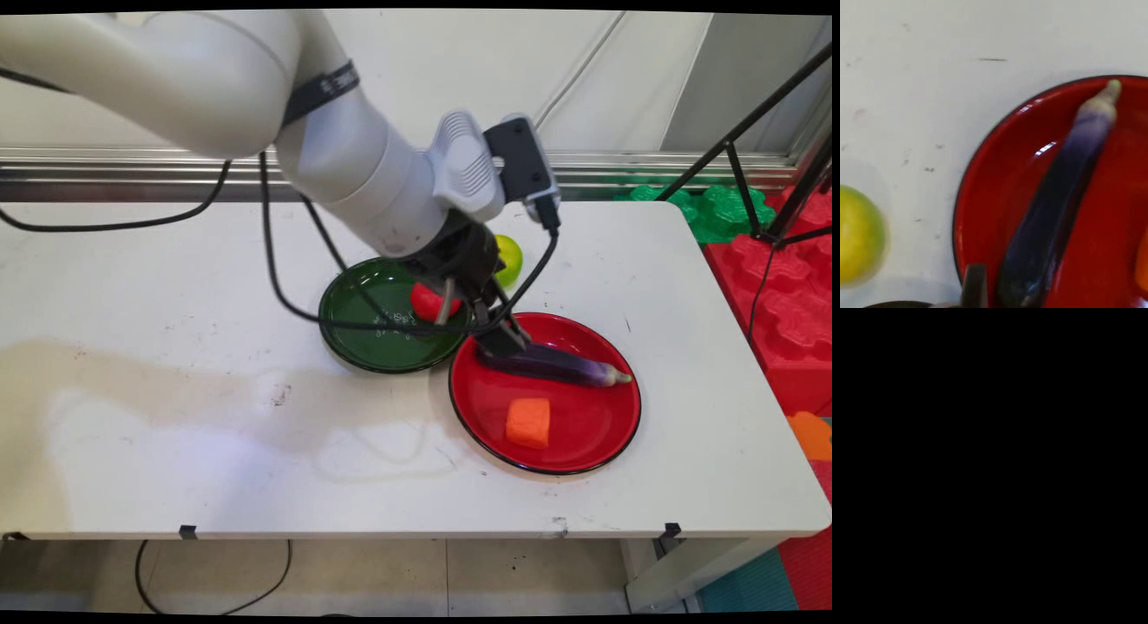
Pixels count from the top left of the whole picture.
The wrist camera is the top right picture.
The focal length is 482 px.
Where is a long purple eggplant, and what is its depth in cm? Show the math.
Position in the image: (1054, 211)
Opposite edges: (1037, 187), (1079, 203)
Span in the image = √((1079 - 1037)² + (203 - 187)²) = 45 px
Real span ≈ 3.7 cm
Distance from the camera = focal length × real span / span in the image = 482 × 3.7 / 45 = 39.6 cm
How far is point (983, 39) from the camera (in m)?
0.479
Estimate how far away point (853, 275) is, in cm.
38.7
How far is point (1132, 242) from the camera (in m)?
0.390
